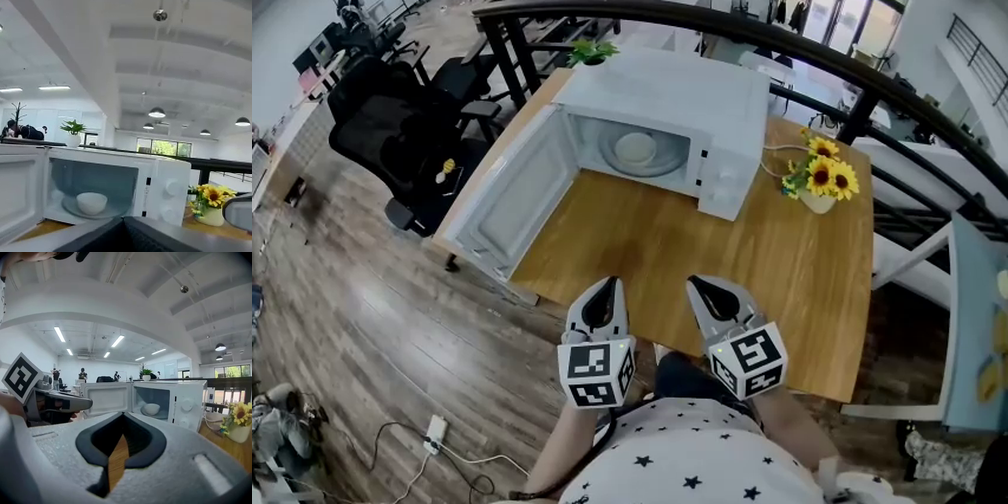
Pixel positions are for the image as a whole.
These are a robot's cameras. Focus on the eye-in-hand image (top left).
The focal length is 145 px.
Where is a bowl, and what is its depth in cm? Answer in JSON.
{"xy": [90, 203], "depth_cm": 44.0}
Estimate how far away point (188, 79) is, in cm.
399.9
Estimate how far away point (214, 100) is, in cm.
495.2
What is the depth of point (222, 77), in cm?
379.3
